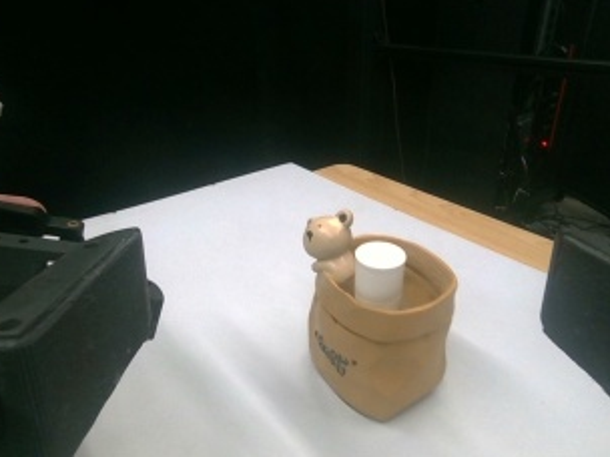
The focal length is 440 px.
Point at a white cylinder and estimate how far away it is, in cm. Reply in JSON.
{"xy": [380, 255], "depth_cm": 21.4}
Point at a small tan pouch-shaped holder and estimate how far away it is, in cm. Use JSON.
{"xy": [378, 347], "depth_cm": 21.8}
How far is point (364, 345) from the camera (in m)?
0.221
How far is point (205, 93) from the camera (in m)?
1.189
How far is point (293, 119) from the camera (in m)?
1.376
